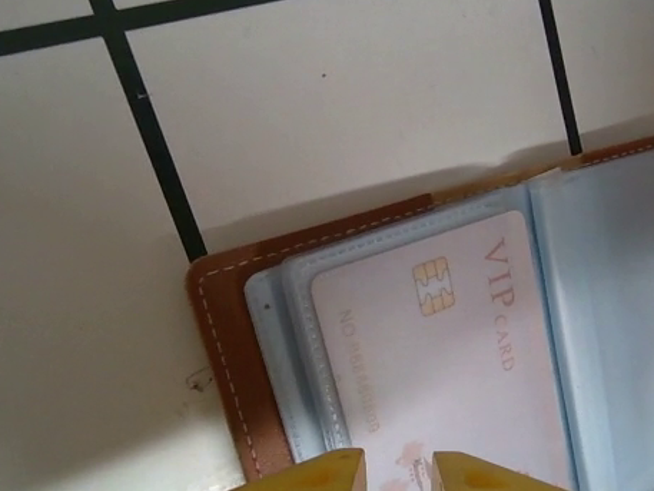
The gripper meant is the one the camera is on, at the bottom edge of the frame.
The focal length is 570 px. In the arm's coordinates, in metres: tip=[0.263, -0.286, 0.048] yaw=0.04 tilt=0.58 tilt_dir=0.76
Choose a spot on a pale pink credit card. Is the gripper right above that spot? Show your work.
Pale pink credit card: pixel (437, 339)
Spot straight below the gripper: (344, 427)
Gap right in the picture ≈ 0.021 m
Gap up in the picture ≈ 0.016 m
Picture right, in the arm's axes = (cos(yaw), sin(yaw)) = (cos(0.04), sin(0.04)) = (0.999, 0.040)
Picture up, in the arm's axes = (-sin(yaw), cos(yaw)) = (-0.040, 0.999)
Move = gap right * picture right + gap up * picture up = 0.021 * (0.999, 0.040) + 0.016 * (-0.040, 0.999) = (0.020, 0.017) m
New position = tip + move = (0.263, -0.286) + (0.020, 0.017) = (0.283, -0.269) m
Distance to move = sqrt(0.020^2 + 0.017^2) = 0.026 m
Lined up (within 0.02 m)? 0.026 >= 0.02, so no
